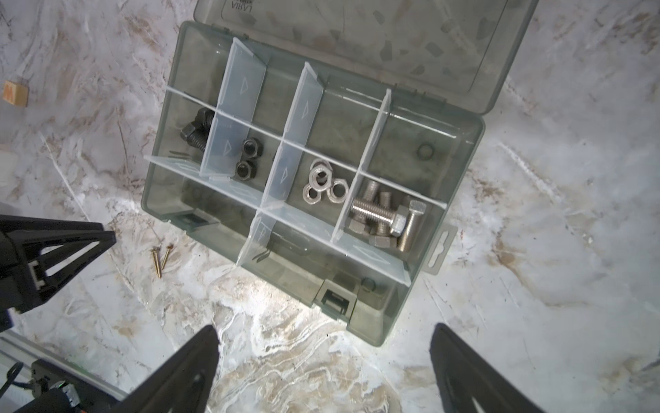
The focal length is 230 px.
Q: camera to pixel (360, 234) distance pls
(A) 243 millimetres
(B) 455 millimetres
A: (A) 243 millimetres
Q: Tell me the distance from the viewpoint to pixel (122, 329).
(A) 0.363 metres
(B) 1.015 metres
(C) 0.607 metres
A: (A) 0.363 metres
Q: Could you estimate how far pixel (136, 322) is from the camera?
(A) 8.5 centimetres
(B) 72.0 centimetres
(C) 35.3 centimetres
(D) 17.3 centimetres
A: (C) 35.3 centimetres
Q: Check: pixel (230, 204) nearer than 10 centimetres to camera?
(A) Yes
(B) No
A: (B) No
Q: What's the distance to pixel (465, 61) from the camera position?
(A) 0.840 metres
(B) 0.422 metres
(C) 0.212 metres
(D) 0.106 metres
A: (C) 0.212 metres
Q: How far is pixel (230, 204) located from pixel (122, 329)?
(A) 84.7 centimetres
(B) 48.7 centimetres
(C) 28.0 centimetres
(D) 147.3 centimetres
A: (C) 28.0 centimetres
